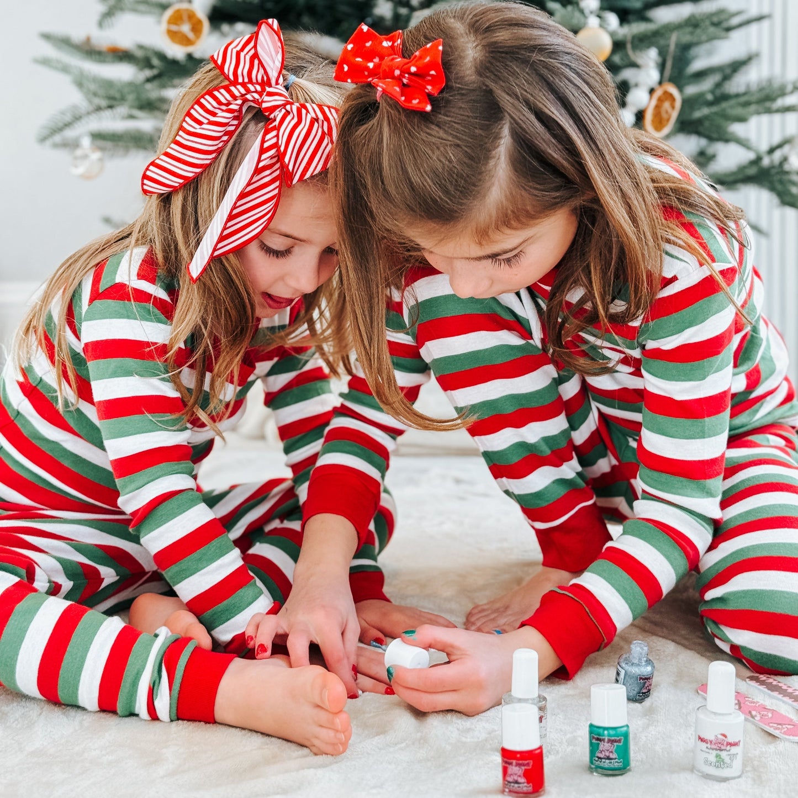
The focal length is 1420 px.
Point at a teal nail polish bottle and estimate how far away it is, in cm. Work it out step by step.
Pixel: (609, 731)
Endpoints: (607, 685), (609, 775)
Size in pixels = √((609 - 607)² + (775 - 685)²) = 90 px
True size ≈ 5.2 cm
Depth = focal length × true size / size in pixels = 1420 × 5.2 / 90 = 82.0 cm
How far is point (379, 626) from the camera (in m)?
1.054
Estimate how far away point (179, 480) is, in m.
0.998
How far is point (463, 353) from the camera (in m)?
1.086
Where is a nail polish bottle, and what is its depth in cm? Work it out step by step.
Pixel: (718, 729)
Endpoints: (718, 780), (722, 660)
Size in pixels = √((722 - 718)² + (780 - 660)²) = 120 px
True size ≈ 6.8 cm
Depth = focal length × true size / size in pixels = 1420 × 6.8 / 120 = 80.5 cm
